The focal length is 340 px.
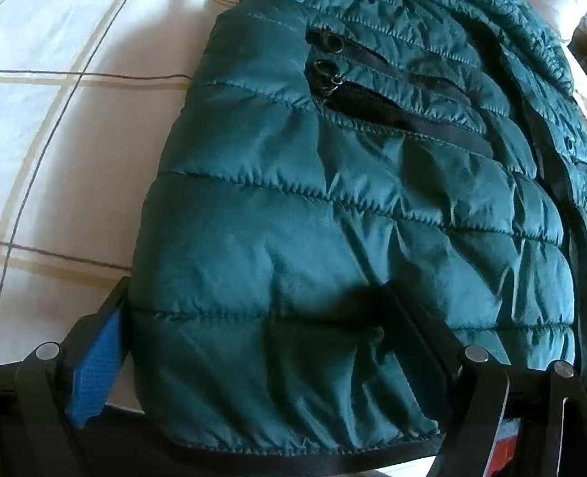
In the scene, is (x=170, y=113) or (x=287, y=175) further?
(x=170, y=113)

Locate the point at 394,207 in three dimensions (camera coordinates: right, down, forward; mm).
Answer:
(37, -11, 120)

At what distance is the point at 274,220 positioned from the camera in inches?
4.13

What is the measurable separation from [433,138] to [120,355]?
150mm

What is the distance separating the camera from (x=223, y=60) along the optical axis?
0.392 ft

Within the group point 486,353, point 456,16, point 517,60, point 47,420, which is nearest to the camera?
point 47,420

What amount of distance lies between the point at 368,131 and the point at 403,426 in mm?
112

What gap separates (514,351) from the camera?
0.390 ft

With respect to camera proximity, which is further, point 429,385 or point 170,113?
point 170,113

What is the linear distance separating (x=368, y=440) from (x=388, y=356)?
2.9 cm

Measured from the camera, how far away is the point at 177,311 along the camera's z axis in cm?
9.0

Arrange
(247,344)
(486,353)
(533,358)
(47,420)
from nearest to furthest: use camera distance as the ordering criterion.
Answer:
(47,420), (486,353), (247,344), (533,358)

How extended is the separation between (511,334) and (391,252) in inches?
2.81

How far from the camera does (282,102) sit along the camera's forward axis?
0.124 metres

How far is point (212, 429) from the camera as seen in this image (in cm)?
8.6

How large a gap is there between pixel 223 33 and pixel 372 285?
12.0cm

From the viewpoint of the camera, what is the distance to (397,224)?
119mm

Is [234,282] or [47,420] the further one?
[234,282]

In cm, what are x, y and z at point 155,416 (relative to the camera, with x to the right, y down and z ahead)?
(-3.9, 5.5, 8.6)

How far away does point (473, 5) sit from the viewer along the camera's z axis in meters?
0.236

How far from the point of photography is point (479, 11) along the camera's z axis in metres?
0.241

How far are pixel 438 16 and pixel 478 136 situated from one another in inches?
5.72

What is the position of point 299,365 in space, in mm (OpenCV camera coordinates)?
(2, 38, 96)
